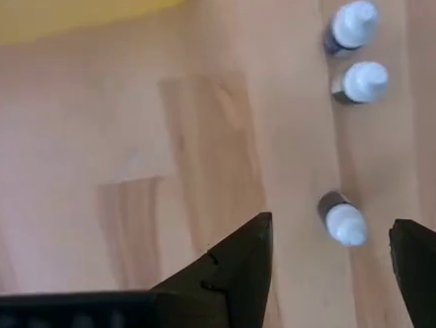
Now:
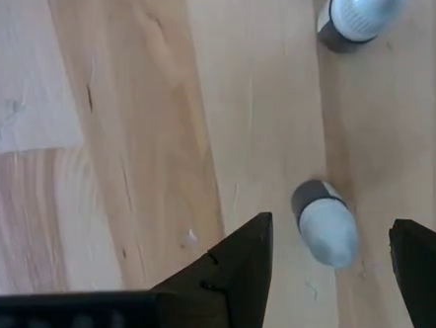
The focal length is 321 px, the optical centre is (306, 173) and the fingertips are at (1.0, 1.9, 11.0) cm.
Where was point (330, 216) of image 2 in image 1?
[346, 216]
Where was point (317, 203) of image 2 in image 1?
[336, 207]
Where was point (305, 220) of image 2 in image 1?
[328, 220]
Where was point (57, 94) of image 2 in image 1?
[160, 142]
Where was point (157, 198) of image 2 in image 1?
[224, 210]
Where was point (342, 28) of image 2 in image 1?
[350, 96]
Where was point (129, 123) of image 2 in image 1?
[207, 158]
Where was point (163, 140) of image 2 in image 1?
[229, 169]
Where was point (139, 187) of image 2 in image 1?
[212, 202]
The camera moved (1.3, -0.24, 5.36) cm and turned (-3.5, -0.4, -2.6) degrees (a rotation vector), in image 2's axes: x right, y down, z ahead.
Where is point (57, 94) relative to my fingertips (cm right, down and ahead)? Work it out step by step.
In image 1: (160, 142)
Lens distortion: small
Without the rotation = (160, 142) rotated by (3.5, 0.4, 2.6) degrees = (163, 116)
Shift in x = 163 - 57 = 106 px
Pixels from centre = 163 - 306 = -143 px
Depth = (focal length · move right - pixels from centre · move ahead) / shift = (321 · 1.3 - (-143) · 5.36) / 106 = (417.3 - (-766.48)) / 106 = 1183.78 / 106 = 11.2 cm
Right of the camera = (x - centre x) · depth / focal length = (57 - 306) · 11.2 / 321 = -8.7 cm
Down from the camera = (y - centre y) · depth / focal length = (94 - 173) · 11.2 / 321 = -2.8 cm
Offset = (right, down, depth) - fingertips = (-8.7, -2.8, 11.2) - (1.0, 1.9, 11.0) = (-9.7, -4.7, 0.2) cm
Would the fingertips close on that exact spot? no
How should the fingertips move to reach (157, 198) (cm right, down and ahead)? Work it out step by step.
In image 1: (224, 210)
Lens distortion: small
Without the rotation = (224, 210) rotated by (3.5, 0.4, 2.6) degrees = (226, 187)
Shift in x = 226 - 157 = 69 px
Pixels from centre = 226 - 306 = -80 px
Depth = (focal length · move right - pixels from centre · move ahead) / shift = (321 · 1.3 - (-80) · 5.36) / 69 = (417.3 - (-428.8)) / 69 = 846.1 / 69 = 12.3 cm
Right of the camera = (x - centre x) · depth / focal length = (157 - 306) · 12.3 / 321 = -5.7 cm
Down from the camera = (y - centre y) · depth / focal length = (198 - 173) · 12.3 / 321 = 1.0 cm
Offset = (right, down, depth) - fingertips = (-5.7, 1.0, 12.3) - (1.0, 1.9, 11.0) = (-6.7, -0.9, 1.3) cm
Would the fingertips close on that exact spot? no
